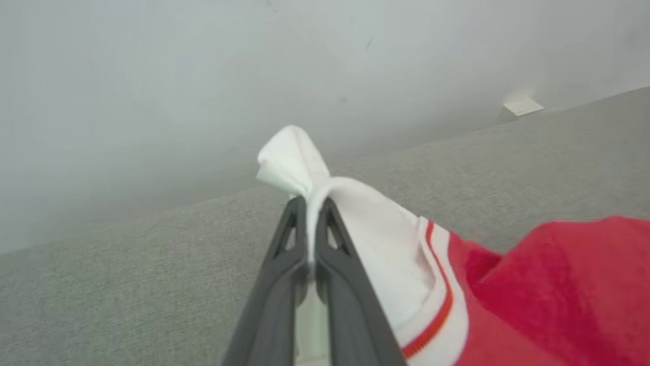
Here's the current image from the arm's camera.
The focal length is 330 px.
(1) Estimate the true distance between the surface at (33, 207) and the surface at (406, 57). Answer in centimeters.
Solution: 61 centimeters.
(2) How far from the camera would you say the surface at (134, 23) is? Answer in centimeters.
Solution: 33 centimeters.
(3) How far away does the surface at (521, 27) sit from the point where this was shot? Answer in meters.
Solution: 0.52 meters.
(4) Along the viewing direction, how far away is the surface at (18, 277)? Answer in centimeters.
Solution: 21 centimeters.
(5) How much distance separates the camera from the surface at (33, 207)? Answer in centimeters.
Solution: 46 centimeters.
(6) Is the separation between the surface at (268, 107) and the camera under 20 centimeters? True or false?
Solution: False.
